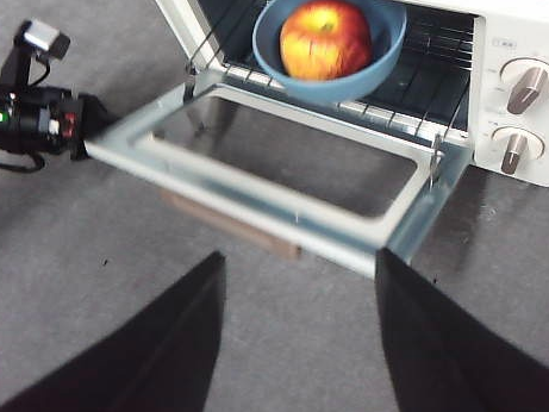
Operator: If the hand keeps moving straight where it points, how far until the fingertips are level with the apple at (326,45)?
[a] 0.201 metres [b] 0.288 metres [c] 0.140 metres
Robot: [b]
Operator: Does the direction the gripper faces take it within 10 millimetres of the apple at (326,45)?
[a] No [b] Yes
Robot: [a]
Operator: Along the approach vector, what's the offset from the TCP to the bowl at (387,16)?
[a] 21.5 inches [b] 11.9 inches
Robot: [b]
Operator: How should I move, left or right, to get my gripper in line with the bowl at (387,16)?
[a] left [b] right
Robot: [b]
